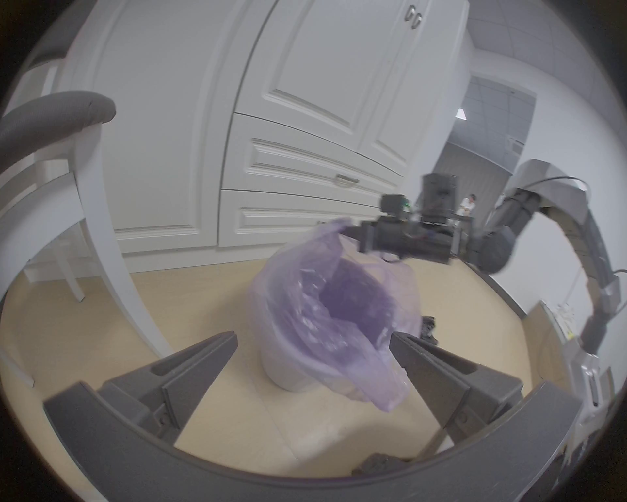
closer to camera (point (348, 202) vs point (275, 108)) - point (275, 108)
closer to camera (point (384, 176) vs point (241, 139)) - point (241, 139)
closer to camera (point (439, 207) vs point (408, 108)) - point (439, 207)
point (439, 207)–point (408, 108) distance - 60 centimetres
point (379, 187) depth (from camera) - 68 centimetres
